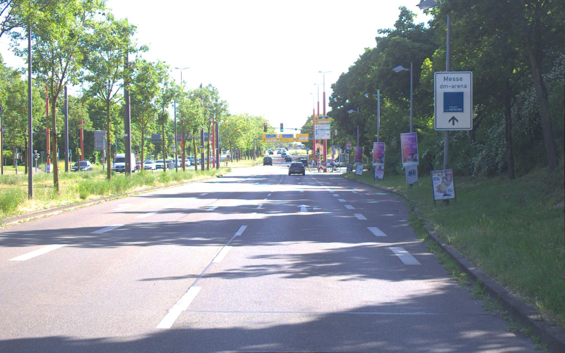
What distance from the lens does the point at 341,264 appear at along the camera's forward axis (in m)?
15.0

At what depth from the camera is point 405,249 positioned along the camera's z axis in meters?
17.6

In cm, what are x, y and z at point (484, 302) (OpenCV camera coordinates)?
(224, 141, 1107)

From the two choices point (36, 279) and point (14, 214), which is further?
point (14, 214)

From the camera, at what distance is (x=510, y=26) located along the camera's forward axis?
2879cm

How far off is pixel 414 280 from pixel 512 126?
32.9 meters

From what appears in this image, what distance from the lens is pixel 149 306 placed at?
10600mm

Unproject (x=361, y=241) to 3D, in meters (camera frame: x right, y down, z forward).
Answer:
(1.54, 1.30, 19.22)

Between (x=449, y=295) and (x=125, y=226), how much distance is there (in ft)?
40.4

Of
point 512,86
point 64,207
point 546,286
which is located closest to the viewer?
point 546,286

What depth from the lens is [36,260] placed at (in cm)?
1513

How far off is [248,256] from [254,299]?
4836 mm

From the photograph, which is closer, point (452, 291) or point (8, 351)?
point (8, 351)

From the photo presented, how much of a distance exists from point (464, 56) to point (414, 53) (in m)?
14.6

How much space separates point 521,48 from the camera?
32.7m

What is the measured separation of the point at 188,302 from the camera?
35.2 feet

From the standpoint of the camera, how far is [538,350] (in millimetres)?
8323

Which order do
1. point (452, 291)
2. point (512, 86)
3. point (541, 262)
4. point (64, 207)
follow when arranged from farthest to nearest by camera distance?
point (512, 86) → point (64, 207) → point (541, 262) → point (452, 291)

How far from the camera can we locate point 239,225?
2339cm

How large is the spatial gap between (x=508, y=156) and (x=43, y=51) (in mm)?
21563

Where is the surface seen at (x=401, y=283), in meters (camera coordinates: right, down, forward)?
(1.52, 1.38, 12.67)

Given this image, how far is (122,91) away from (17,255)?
3057 centimetres
